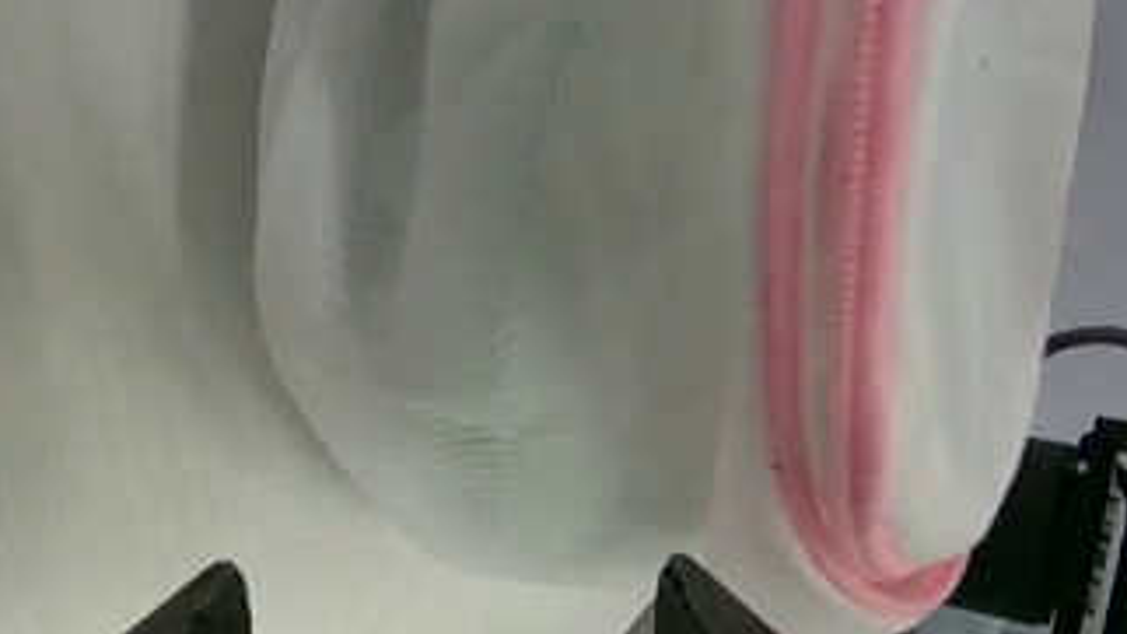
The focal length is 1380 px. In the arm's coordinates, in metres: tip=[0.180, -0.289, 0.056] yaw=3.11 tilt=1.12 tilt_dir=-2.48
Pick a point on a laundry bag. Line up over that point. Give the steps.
Laundry bag: pixel (680, 71)
Spot straight below the gripper: (99, 509)
Error right in the picture ≈ 0.029 m
Error up in the picture ≈ 0.054 m
Picture right, in the arm's axes = (cos(yaw), sin(yaw)) = (cos(3.11), sin(3.11)) = (-1.000, 0.032)
Picture up, in the arm's axes = (-sin(yaw), cos(yaw)) = (-0.032, -1.000)
Move = error right · picture right + error up · picture up = 0.029 · (-1.000, 0.032) + 0.054 · (-0.032, -1.000) = (-0.031, -0.053) m
Target = tip + move = (0.180, -0.289) + (-0.031, -0.053) = (0.149, -0.342) m
Length of the move = √((-0.031)² + (-0.053)²) = 0.061 m
Already lined up (within 0.02 m)? 0.061 ≥ 0.02, so no
